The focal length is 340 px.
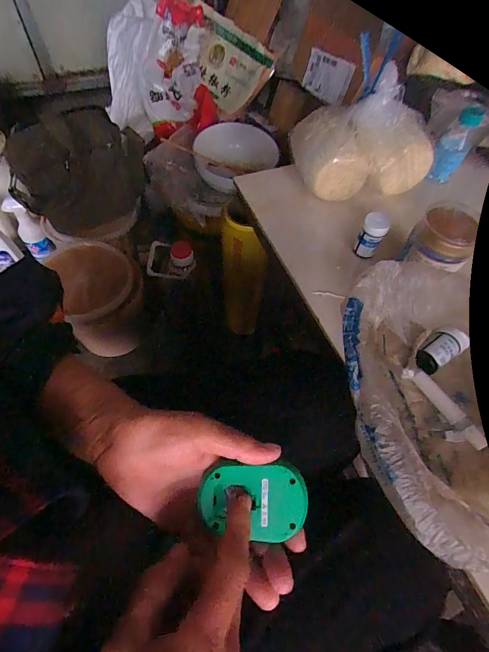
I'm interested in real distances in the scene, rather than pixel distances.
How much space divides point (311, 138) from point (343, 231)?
14.7 centimetres

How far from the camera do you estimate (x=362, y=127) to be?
451 mm

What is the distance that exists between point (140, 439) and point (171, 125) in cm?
80.7

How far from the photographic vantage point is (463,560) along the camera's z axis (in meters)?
0.23

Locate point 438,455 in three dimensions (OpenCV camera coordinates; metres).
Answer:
(0.189, 0.127, 0.330)

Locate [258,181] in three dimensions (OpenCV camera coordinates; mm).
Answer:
(22, -219, 512)

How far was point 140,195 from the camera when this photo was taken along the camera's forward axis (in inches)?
31.10

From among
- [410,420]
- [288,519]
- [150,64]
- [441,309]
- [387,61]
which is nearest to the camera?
[288,519]

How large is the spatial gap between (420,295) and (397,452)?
14.8 centimetres

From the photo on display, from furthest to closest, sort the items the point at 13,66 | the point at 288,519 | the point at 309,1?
the point at 13,66
the point at 309,1
the point at 288,519

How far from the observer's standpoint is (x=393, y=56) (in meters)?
0.41

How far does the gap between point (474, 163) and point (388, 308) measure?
1.240 ft

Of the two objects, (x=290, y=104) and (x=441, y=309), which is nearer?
(x=441, y=309)

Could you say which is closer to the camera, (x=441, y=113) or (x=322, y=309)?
(x=441, y=113)

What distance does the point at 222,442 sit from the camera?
23.1 cm

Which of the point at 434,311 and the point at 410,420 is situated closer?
the point at 434,311

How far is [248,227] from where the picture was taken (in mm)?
570

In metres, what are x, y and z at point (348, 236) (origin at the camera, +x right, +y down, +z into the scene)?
(0.171, -0.147, 0.559)

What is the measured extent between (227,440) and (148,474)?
6.1cm

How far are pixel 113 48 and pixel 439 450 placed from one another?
106.9 centimetres

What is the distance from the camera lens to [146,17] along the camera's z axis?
28.82 inches

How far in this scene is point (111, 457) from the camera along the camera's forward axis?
233mm

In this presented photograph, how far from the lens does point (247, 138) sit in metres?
0.76
